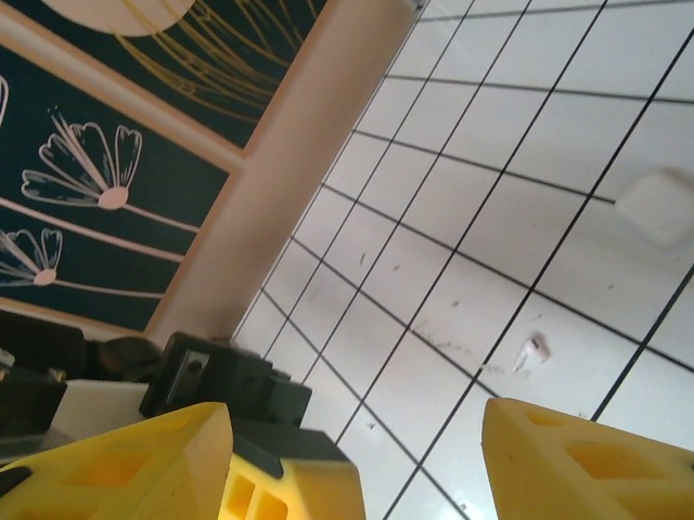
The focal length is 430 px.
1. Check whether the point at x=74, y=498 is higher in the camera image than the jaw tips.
No.
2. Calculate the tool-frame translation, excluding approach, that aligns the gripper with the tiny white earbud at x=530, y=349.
0.160 meters right, 0.164 meters down.
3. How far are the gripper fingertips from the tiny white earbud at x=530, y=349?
Approx. 0.330 meters.
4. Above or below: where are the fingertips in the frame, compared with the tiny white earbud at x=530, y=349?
Below.
